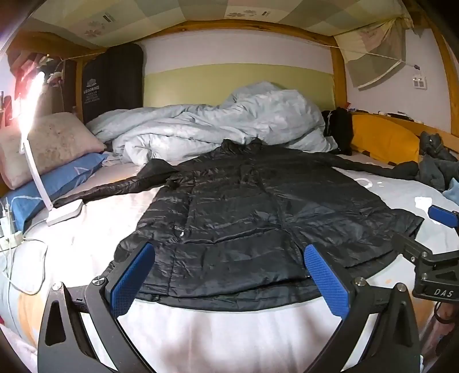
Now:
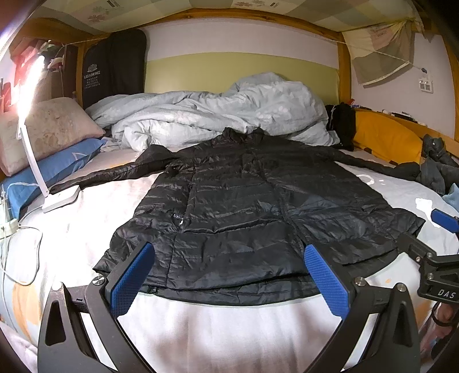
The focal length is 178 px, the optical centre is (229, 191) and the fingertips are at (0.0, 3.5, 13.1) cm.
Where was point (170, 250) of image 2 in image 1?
[171, 260]
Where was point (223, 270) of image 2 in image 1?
[221, 278]
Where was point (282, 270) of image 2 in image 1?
[278, 276]
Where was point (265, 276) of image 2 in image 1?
[262, 282]
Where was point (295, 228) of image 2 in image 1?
[292, 236]
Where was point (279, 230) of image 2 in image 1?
[276, 238]
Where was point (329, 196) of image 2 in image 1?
[326, 202]
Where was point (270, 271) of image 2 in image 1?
[266, 278]
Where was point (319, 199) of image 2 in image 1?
[316, 206]
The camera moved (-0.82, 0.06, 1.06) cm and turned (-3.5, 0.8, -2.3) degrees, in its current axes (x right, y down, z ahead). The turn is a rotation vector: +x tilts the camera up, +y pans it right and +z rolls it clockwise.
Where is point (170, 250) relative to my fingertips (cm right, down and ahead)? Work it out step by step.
Same point in image 1: (171, 260)
Lens distortion: small
Corrected for the turn = (171, 260) rotated by (3.5, -0.8, 2.3) degrees = (167, 246)
Shift in y = 246 - 250 = -4 px, too small to triangulate
Depth by eye ≈ 22.1 cm
Right of the camera ≈ -7.9 cm
Down from the camera ≈ 7.9 cm
Offset = (right, down, depth) - fingertips = (-7.9, 7.9, 22.1) - (0.0, 3.5, 13.1) = (-7.9, 4.4, 9.0) cm
Is that point where the fingertips would close? no
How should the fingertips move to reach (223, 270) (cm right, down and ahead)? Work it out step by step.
Same point in image 1: (221, 278)
Lens distortion: small
Corrected for the turn = (221, 278) rotated by (3.5, -0.8, 2.3) degrees = (216, 265)
Shift in x = 216 - 223 = -7 px, too small to triangulate
Depth by eye ≈ 18.5 cm
Right of the camera ≈ -0.7 cm
Down from the camera ≈ 8.9 cm
Offset = (right, down, depth) - fingertips = (-0.7, 8.9, 18.5) - (0.0, 3.5, 13.1) = (-0.7, 5.4, 5.4) cm
Is that point where the fingertips would close? no
